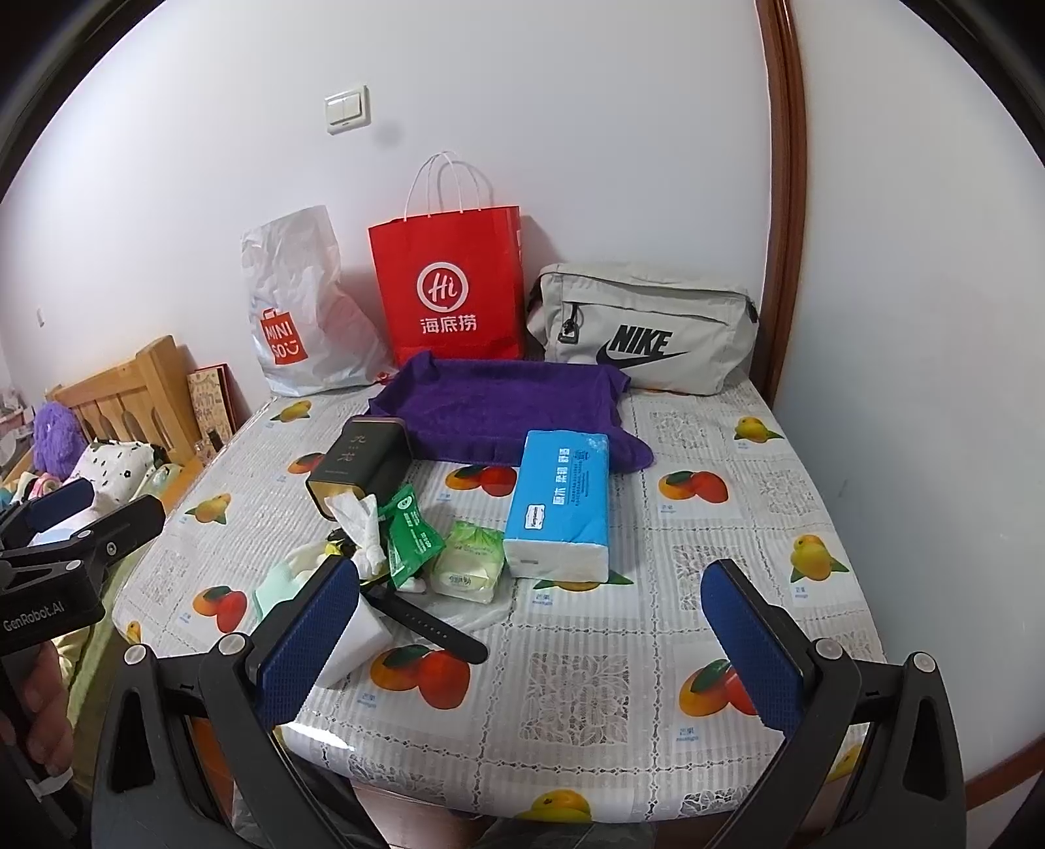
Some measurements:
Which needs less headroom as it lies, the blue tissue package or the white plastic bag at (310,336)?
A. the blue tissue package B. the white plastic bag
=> A
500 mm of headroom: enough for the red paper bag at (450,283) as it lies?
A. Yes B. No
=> A
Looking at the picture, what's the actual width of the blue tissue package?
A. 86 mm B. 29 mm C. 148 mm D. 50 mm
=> A
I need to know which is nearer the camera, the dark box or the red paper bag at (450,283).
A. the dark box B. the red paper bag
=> A
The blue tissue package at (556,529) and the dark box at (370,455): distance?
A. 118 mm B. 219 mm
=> B
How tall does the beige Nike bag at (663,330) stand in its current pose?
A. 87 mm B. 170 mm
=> B
